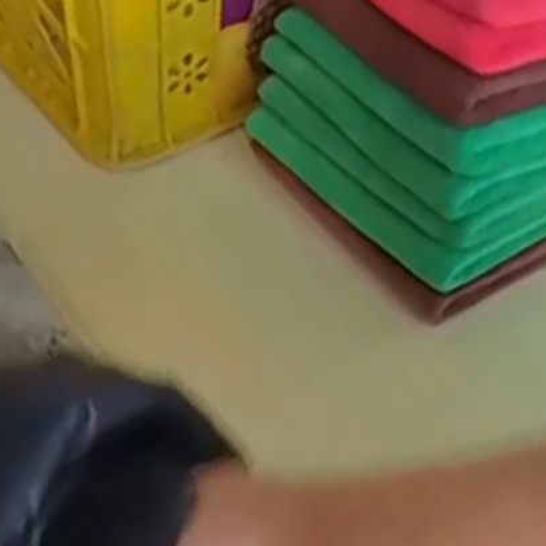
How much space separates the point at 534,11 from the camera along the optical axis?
443 mm

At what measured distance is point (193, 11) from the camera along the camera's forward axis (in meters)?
0.625

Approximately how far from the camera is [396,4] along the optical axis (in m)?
0.508

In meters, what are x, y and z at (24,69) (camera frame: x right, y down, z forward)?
(-0.189, -0.155, 0.774)

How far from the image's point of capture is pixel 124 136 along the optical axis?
66.6cm

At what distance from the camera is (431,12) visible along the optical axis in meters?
0.483

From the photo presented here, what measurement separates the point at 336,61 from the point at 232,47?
0.365 ft

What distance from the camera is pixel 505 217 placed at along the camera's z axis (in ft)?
1.758

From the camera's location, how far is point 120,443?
0.207m

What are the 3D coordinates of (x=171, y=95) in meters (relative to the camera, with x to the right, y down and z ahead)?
(-0.066, -0.115, 0.660)

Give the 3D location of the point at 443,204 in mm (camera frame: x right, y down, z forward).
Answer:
(84, -34, 506)

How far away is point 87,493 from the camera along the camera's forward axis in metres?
0.200

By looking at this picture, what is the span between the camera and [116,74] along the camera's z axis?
63.8cm
